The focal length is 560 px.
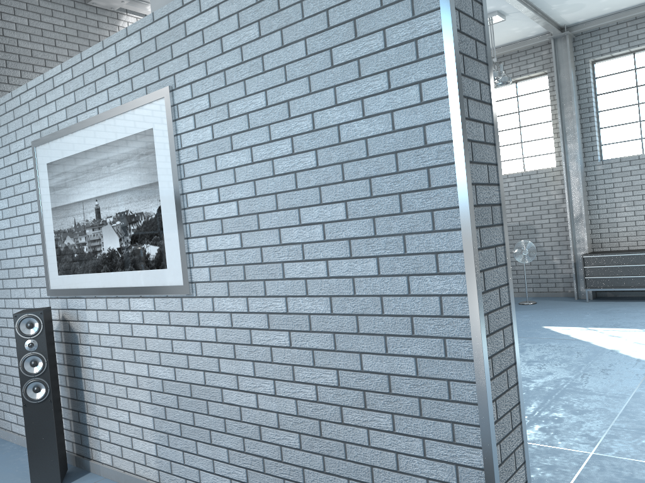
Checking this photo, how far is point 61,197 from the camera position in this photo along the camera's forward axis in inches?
135

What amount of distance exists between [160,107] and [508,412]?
2.07 m

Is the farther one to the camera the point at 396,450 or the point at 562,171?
the point at 562,171

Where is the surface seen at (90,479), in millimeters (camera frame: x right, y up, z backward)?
(-1390, -1428, -3346)

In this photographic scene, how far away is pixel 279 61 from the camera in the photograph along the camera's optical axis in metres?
2.25

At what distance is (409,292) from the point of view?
1949mm

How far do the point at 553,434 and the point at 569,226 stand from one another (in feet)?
18.3

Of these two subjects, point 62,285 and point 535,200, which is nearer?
point 62,285

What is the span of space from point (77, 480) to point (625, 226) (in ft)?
25.2

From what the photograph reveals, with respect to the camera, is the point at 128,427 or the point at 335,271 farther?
the point at 128,427

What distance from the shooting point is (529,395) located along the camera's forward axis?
410cm

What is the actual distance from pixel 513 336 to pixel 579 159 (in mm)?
6971

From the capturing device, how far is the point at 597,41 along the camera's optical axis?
8101 mm

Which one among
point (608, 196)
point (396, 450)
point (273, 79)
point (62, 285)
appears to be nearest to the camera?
point (396, 450)

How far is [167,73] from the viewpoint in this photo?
2.71m

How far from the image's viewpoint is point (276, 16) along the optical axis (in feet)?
7.37

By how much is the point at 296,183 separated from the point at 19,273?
2.67m

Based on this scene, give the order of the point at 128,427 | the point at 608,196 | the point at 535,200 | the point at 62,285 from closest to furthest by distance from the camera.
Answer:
the point at 128,427, the point at 62,285, the point at 608,196, the point at 535,200

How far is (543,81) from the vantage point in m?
8.79

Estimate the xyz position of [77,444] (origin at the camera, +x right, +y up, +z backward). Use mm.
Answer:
(-1560, -1299, -3560)

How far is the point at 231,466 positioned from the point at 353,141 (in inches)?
64.2

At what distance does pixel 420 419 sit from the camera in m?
1.96

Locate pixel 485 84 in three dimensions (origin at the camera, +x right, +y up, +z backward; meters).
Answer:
(0.58, 0.56, -1.97)
